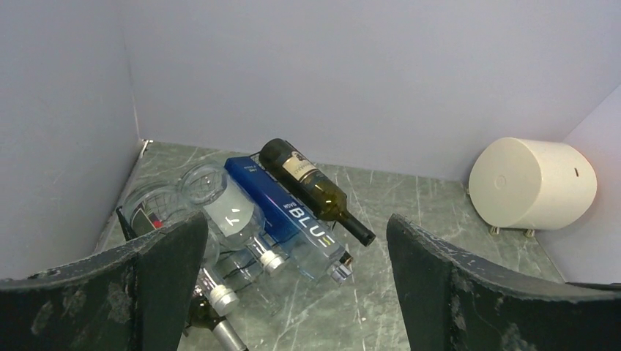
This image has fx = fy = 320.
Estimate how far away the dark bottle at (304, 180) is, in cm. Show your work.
Actual size ≈ 29.2 cm
Edges: (266, 145), (371, 242)
Apparent size = sqrt((371 - 266)^2 + (242 - 145)^2) = 143 px
Distance from the camera = focal length * actual size / apparent size = 320 * 29.2 / 143 = 65.3 cm
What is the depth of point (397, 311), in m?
0.658
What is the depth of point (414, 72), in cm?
75.2
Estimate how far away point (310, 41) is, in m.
0.689
